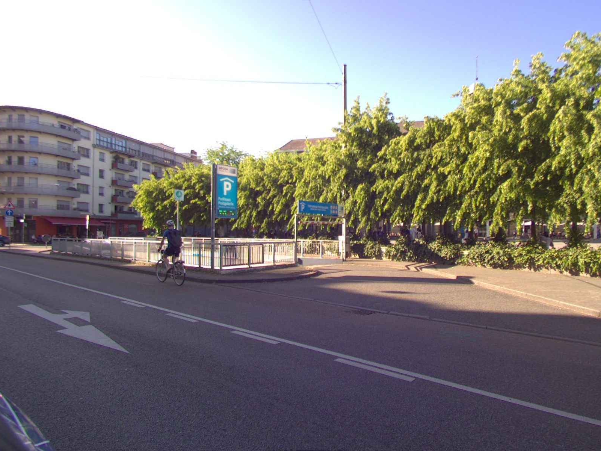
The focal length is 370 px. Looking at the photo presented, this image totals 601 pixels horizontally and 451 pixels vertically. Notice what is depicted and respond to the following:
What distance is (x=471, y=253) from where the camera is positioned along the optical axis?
1507 centimetres

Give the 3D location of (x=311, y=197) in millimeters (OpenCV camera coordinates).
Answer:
(715, -1698, 23111)

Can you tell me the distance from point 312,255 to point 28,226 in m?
47.8

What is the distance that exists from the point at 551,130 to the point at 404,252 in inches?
313

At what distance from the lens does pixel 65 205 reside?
57001 millimetres

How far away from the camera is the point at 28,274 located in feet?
46.9

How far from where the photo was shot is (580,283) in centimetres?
1047

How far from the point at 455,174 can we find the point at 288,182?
1411cm

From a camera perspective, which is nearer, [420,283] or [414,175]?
[420,283]

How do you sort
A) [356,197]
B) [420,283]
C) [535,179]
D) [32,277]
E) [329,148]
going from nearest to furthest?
[420,283] → [535,179] → [32,277] → [356,197] → [329,148]

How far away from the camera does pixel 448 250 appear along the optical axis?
631 inches

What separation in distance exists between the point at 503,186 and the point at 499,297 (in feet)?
15.3

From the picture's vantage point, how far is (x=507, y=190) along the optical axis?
1261cm

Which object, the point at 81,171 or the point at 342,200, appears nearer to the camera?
the point at 342,200

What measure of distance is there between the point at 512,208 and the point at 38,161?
6028cm

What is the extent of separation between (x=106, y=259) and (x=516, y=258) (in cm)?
1919

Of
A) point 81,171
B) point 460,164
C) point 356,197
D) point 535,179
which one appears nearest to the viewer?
point 535,179

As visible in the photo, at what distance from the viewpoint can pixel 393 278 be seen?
12727 mm

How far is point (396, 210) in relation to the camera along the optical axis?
58.4 feet

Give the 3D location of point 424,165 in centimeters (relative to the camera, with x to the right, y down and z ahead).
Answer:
(531, -250, 1594)

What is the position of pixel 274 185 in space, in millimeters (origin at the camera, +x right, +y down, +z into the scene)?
(-1877, -2845, 27192)

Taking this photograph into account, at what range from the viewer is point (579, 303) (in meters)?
7.66

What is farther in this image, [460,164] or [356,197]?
[356,197]
